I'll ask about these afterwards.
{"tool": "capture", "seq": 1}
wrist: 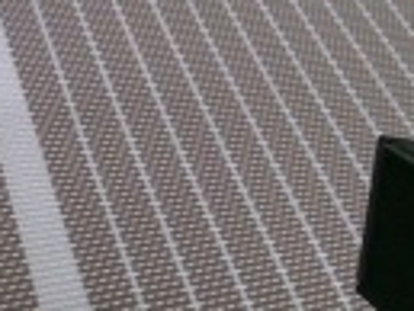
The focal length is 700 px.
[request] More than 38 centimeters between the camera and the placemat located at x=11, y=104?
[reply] No.
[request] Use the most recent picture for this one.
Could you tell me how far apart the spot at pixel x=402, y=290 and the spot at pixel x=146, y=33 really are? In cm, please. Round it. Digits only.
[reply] 13
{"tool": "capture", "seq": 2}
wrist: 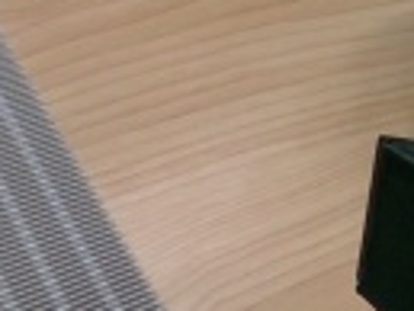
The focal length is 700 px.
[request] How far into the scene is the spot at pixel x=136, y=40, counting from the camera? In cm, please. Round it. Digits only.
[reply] 25
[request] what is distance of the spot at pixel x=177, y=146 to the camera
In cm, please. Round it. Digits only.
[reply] 23
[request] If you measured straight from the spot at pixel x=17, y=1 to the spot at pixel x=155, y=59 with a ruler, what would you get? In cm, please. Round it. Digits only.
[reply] 5
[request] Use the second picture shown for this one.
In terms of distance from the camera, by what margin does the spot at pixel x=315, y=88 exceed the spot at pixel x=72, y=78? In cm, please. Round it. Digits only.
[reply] 4
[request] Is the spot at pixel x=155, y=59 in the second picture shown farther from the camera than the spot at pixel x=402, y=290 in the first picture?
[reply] Yes.
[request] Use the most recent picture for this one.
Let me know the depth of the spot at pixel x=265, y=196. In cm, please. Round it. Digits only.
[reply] 23
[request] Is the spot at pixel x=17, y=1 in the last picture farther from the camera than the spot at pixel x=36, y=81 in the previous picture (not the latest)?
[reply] Yes.
